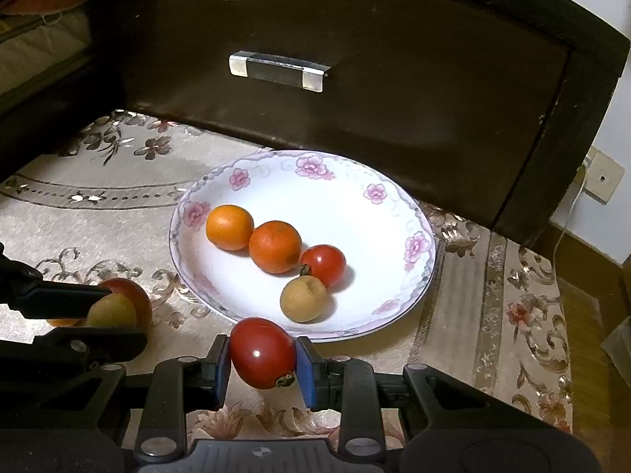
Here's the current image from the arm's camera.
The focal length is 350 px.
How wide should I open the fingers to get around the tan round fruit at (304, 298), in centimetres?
about 2.8 centimetres
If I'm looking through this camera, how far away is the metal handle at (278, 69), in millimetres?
about 263 millimetres
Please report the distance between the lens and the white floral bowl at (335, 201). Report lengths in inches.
about 11.2 inches
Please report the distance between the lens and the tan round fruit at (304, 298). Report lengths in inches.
about 7.7 inches
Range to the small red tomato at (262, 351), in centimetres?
about 13.0 centimetres
